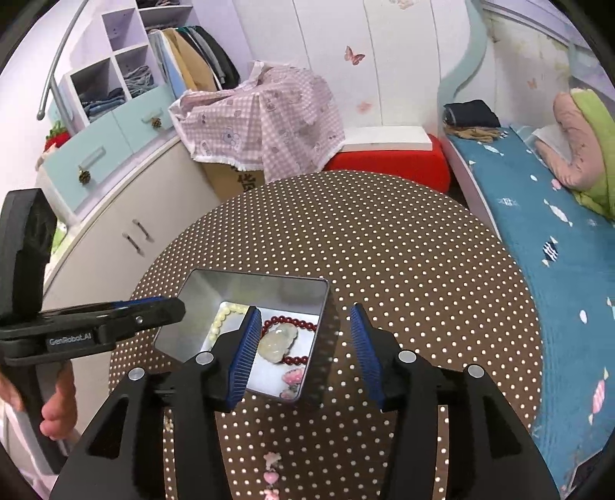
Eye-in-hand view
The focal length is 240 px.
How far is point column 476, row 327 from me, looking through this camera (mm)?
Roughly 178 mm.
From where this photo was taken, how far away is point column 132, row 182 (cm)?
About 71.6 cm.
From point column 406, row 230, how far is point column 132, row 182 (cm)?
Looks like 93.9 cm.
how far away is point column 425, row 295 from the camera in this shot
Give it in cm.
About 22.0 cm.
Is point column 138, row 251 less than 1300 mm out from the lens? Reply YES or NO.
YES.
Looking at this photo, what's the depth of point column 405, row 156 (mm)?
Point column 405, row 156 sits about 1119 mm away.
